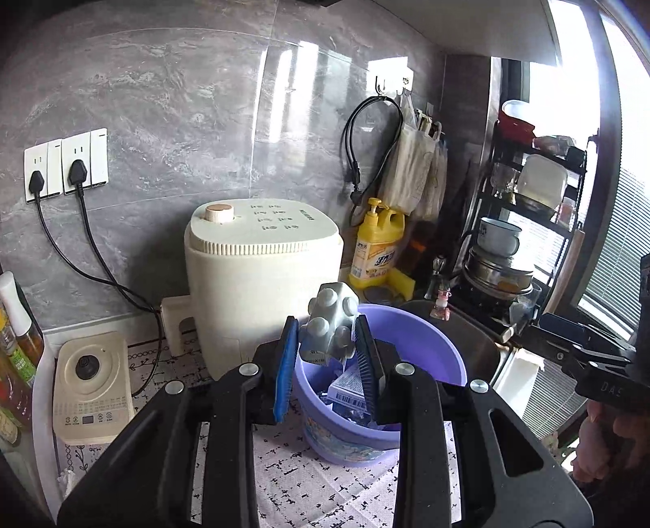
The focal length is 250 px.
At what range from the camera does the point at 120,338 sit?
0.336m

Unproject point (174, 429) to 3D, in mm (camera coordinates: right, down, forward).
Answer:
(-39, 44, 45)

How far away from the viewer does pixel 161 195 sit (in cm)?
34.0

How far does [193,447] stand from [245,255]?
203mm

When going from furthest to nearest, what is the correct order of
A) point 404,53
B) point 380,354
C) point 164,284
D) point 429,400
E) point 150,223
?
point 404,53
point 164,284
point 150,223
point 380,354
point 429,400

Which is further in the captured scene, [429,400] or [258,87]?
[258,87]

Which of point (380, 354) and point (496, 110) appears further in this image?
point (496, 110)

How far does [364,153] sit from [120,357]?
2.199ft

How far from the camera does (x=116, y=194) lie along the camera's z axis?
0.938ft

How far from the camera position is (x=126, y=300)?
0.360m

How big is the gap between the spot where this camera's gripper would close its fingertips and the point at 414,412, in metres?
0.080

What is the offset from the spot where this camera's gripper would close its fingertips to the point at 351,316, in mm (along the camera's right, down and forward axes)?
(15, -5, -1)

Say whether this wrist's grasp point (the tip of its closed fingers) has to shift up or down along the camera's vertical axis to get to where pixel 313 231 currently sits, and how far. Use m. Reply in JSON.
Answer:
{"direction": "up", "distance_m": 0.069}

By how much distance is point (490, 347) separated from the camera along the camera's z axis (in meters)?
0.513

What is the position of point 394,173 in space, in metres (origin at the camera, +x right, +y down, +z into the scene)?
(0.171, -0.214, 0.570)

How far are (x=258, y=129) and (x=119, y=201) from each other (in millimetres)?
273

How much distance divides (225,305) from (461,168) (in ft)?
2.385

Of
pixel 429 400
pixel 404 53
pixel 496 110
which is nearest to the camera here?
pixel 429 400

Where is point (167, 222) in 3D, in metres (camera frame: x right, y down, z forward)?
(-0.268, -0.065, 0.366)

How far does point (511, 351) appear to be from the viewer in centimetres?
47.6

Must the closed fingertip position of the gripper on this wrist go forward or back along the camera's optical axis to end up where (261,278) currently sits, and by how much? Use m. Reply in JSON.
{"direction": "forward", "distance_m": 0.124}

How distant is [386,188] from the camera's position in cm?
58.8

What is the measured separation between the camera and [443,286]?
549 mm

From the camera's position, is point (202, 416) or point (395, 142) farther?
point (395, 142)

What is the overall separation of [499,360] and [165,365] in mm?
714

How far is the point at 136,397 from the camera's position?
27.3cm

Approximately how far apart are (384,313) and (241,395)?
28.7 cm
